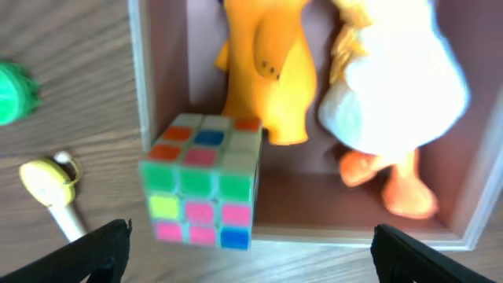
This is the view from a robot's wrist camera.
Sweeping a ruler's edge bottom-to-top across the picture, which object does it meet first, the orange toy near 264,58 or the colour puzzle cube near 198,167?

the colour puzzle cube

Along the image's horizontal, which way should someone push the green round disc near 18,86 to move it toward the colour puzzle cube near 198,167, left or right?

right

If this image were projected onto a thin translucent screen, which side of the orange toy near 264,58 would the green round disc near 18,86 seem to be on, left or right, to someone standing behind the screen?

right

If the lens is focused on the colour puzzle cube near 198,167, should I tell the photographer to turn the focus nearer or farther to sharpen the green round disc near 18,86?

farther

